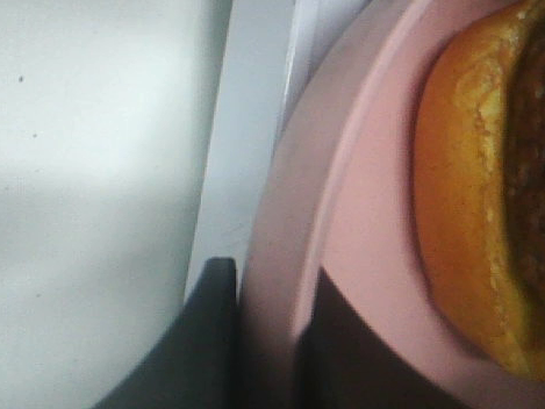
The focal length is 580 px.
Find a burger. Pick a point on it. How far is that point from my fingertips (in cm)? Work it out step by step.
Where the fingertips would meet: pixel (249, 296), depth ≈ 12.0 cm
Burger: pixel (516, 152), depth ≈ 14.2 cm
Forward = object depth − fingertip depth = 14.2 − 12.0 = 2.2 cm
Right of the fingertips ≈ 6.5 cm
Down from the fingertips ≈ -2.9 cm
Total distance = √(forward² + right² + down²) = √(2.2² + 6.5² + (-2.9)²) = 7.4 cm
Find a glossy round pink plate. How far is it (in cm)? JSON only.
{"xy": [348, 230], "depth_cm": 13.9}
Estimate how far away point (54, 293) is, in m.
0.162
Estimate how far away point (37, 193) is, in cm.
15.7
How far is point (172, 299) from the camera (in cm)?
18.5
